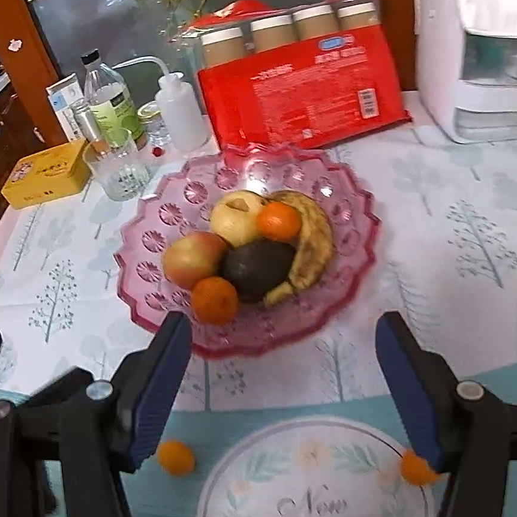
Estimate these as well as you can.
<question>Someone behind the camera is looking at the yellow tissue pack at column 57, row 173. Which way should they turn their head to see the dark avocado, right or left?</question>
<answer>right</answer>
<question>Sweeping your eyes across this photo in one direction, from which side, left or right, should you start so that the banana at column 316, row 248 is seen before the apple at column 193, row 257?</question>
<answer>right</answer>
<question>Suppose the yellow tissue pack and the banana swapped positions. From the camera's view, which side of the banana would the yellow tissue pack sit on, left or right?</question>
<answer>right</answer>
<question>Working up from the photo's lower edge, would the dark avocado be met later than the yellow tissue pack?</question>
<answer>no</answer>
